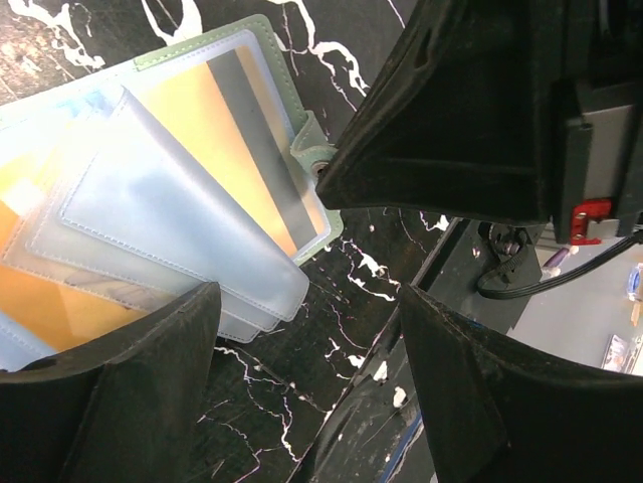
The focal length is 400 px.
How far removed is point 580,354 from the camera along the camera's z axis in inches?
18.63

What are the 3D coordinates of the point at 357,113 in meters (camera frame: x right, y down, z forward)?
(0.015, -0.045, 0.135)

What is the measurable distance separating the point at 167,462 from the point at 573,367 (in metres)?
0.092

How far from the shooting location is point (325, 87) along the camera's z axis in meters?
0.186

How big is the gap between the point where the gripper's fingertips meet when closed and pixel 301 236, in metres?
0.039

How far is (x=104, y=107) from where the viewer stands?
4.84 inches

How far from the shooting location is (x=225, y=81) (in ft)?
0.485

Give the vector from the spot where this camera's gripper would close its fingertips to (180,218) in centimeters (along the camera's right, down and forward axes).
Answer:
(-4.4, -2.7, -1.4)

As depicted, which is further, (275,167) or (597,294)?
(597,294)

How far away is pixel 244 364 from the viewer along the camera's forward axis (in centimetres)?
18.2

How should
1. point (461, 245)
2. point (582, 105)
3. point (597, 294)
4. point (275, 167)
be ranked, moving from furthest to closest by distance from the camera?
point (597, 294) → point (461, 245) → point (275, 167) → point (582, 105)

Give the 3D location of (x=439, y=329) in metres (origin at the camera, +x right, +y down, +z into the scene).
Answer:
(0.032, 0.022, 0.100)

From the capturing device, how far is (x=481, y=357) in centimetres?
7.9

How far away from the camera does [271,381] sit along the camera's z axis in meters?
0.193

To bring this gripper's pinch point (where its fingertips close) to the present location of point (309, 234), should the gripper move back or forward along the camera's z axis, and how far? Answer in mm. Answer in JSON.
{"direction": "forward", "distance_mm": 35}

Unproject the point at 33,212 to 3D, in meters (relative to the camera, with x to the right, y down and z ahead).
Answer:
(-0.081, -0.009, 0.112)

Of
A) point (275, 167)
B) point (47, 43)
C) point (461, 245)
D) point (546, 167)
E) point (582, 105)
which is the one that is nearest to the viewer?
point (582, 105)

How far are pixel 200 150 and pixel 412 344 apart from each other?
0.332 feet

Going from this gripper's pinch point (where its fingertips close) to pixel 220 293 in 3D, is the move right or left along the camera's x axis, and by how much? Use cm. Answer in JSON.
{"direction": "left", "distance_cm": 3.3}

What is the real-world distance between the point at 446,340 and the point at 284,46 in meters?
0.139

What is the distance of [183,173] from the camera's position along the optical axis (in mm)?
134

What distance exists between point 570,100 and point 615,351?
63.8cm

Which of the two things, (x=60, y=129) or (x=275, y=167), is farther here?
(x=275, y=167)

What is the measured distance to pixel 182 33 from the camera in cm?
14.3

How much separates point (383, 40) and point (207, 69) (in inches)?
4.13

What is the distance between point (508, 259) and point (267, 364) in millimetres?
223

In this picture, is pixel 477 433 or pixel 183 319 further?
pixel 183 319
